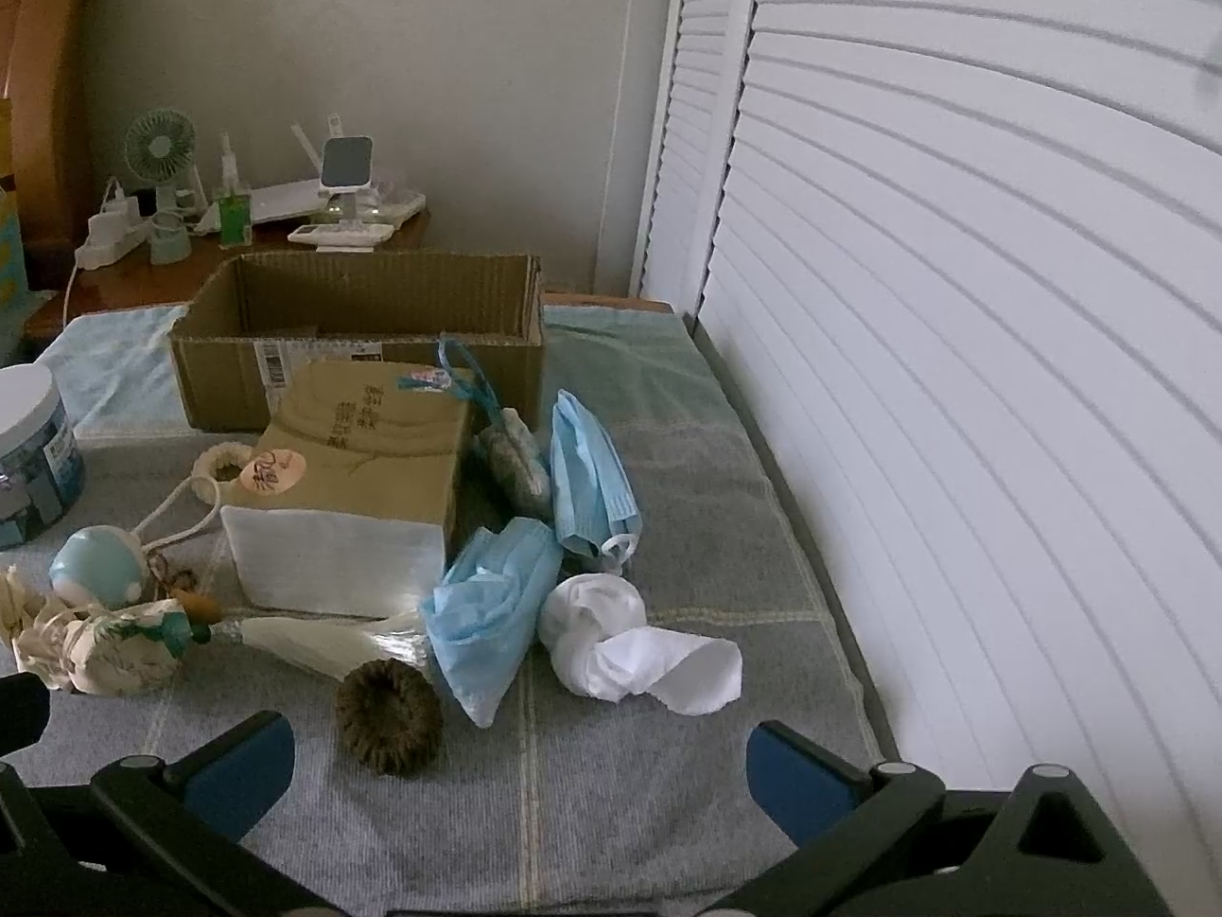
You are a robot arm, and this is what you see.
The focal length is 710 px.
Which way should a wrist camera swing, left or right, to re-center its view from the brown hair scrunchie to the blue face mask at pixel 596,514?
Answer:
right
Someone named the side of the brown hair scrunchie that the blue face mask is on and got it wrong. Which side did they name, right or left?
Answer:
left
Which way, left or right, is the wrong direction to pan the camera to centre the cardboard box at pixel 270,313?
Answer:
right
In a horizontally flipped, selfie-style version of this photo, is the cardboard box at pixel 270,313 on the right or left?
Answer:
right
